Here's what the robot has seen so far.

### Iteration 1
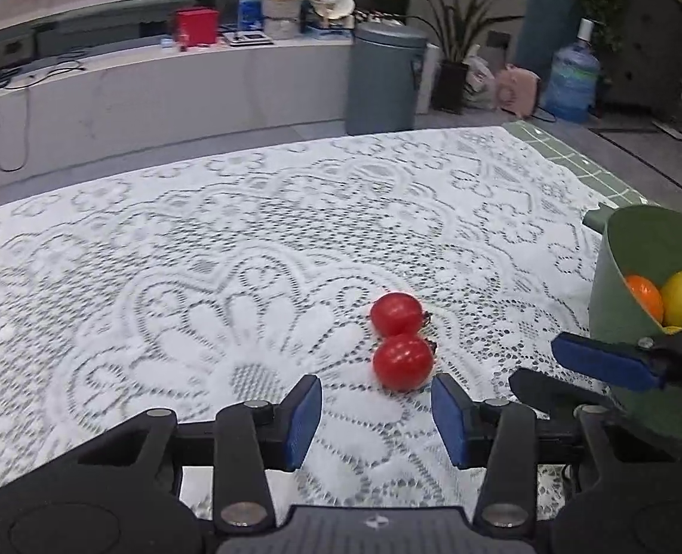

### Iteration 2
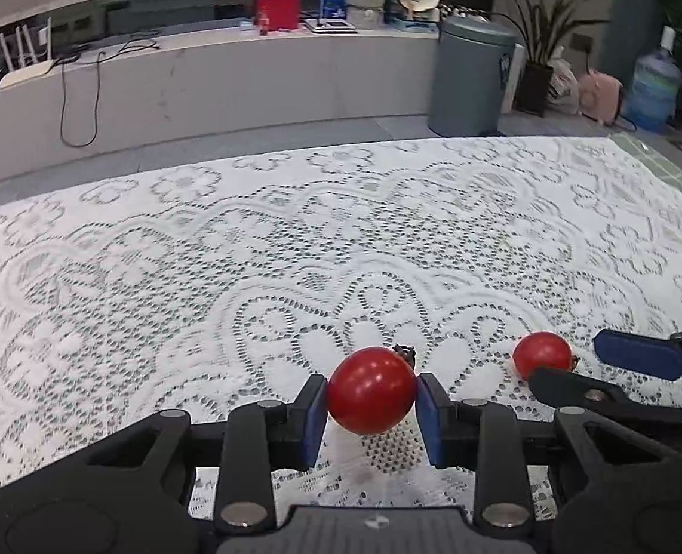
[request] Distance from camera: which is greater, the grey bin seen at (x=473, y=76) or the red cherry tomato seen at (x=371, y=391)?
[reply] The grey bin.
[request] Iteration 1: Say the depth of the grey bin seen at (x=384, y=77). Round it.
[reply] About 54 inches.
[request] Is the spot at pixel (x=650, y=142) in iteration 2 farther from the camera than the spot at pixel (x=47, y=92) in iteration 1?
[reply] Yep.
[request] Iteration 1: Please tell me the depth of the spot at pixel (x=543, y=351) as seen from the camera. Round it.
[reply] About 11 inches.
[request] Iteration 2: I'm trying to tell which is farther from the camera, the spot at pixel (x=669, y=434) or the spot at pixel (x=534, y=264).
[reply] The spot at pixel (x=534, y=264).
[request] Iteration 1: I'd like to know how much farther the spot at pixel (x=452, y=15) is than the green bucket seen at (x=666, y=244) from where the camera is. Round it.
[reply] About 56 inches.
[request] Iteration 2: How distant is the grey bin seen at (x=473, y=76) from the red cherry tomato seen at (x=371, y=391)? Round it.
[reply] About 54 inches.
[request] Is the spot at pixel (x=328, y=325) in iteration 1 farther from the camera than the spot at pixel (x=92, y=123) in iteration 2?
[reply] Nope.
